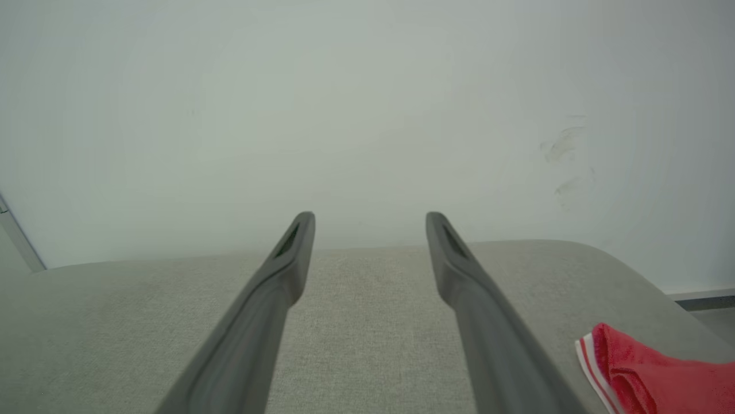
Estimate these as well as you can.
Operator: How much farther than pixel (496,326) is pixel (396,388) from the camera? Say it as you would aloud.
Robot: Seventeen centimetres.
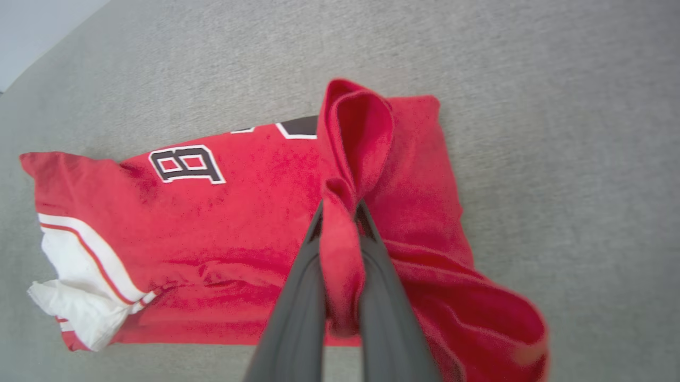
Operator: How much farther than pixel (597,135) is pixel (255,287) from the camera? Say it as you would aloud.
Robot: Four centimetres.
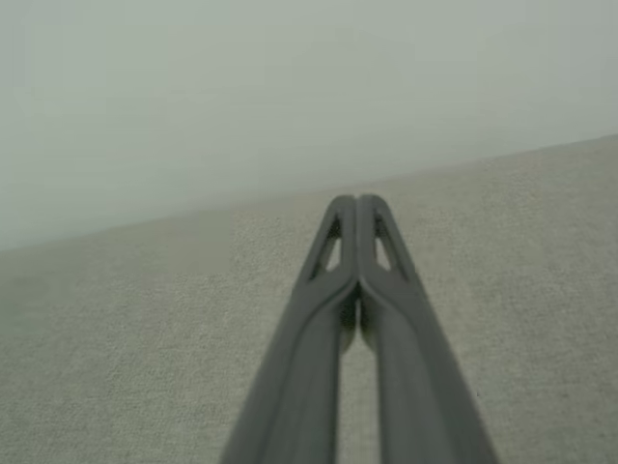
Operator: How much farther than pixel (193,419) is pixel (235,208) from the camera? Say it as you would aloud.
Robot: Twenty-two centimetres.
